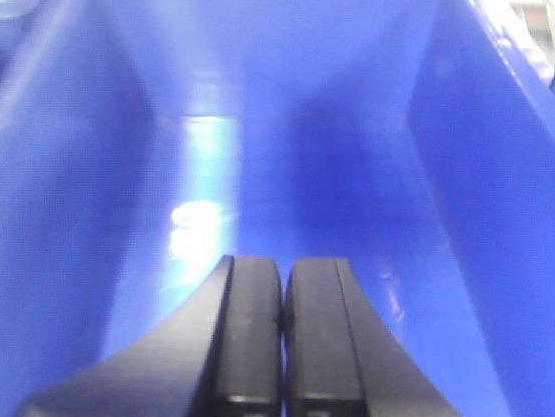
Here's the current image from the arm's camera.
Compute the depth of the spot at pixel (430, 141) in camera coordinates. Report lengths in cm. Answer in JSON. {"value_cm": 47.0}
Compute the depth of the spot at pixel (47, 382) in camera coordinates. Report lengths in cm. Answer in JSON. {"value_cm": 32.1}
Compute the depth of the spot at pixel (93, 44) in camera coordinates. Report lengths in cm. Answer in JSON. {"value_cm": 40.2}
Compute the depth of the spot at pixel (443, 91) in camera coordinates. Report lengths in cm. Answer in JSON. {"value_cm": 43.8}
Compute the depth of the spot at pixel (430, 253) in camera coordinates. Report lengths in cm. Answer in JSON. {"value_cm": 42.0}
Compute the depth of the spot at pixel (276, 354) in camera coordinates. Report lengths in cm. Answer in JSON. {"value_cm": 9.1}
